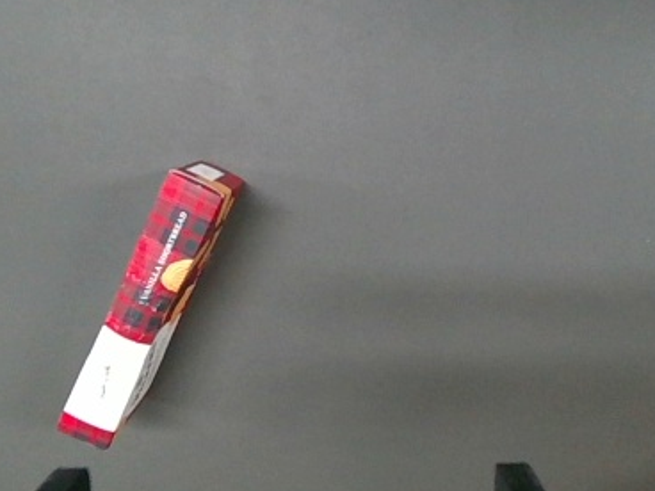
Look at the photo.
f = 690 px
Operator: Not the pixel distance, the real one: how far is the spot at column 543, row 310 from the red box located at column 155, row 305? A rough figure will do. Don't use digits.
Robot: Thirty-two centimetres.
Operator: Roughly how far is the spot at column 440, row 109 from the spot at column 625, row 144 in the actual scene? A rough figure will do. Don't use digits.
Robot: Fifteen centimetres.
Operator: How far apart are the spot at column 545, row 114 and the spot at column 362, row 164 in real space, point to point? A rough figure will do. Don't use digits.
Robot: Fifteen centimetres.
